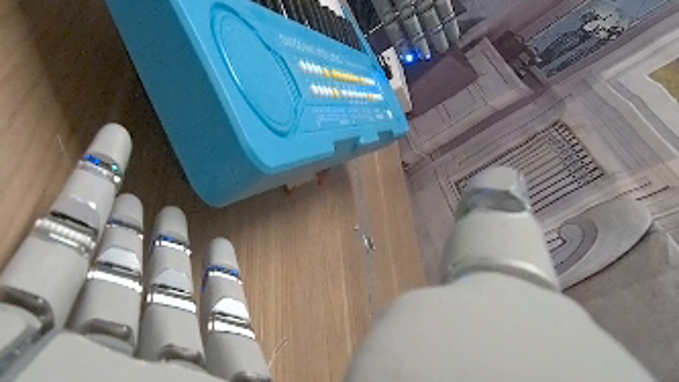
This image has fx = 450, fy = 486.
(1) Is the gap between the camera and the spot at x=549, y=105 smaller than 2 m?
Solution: Yes
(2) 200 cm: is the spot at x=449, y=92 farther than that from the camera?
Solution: No
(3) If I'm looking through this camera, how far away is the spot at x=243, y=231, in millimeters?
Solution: The spot at x=243, y=231 sits about 315 mm away.
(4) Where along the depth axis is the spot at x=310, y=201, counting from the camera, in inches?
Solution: Depth: 17.8 in.
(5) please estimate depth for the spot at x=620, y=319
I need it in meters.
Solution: About 0.645 m from the camera.
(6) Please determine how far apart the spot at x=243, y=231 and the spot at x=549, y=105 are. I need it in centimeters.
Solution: They're about 74.5 cm apart.
